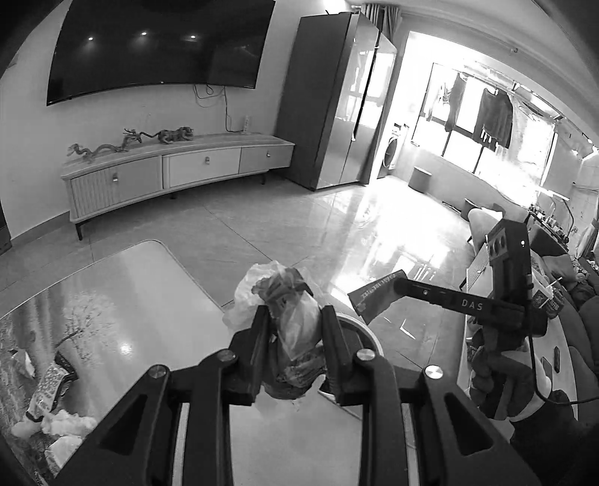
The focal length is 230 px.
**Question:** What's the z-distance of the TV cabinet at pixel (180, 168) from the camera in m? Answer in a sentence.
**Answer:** The estimated depth of the TV cabinet at pixel (180, 168) from the camera is 1.25 metres.

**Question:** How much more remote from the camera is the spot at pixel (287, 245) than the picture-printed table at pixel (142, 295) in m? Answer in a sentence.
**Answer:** From the viewpoint, the spot at pixel (287, 245) is farther than the picture-printed table at pixel (142, 295) by approximately 1.01 metres.

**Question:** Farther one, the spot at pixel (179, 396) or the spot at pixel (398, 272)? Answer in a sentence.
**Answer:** Of the spot at pixel (179, 396) and the spot at pixel (398, 272), the one with the larger depth is the spot at pixel (398, 272).

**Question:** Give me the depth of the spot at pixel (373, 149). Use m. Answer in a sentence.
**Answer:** The spot at pixel (373, 149) sits 2.35 metres from the camera.

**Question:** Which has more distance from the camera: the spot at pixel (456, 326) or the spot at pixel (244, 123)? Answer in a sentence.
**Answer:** Between the spot at pixel (244, 123) and the spot at pixel (456, 326), the more distant from the lens is the spot at pixel (244, 123).

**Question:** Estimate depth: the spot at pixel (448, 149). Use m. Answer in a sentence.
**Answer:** The spot at pixel (448, 149) has a depth from the camera of 2.91 metres.

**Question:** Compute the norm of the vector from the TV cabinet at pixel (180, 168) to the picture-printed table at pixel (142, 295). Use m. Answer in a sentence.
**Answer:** The Euclidean distance from the TV cabinet at pixel (180, 168) to the picture-printed table at pixel (142, 295) measures 1.25 metres.

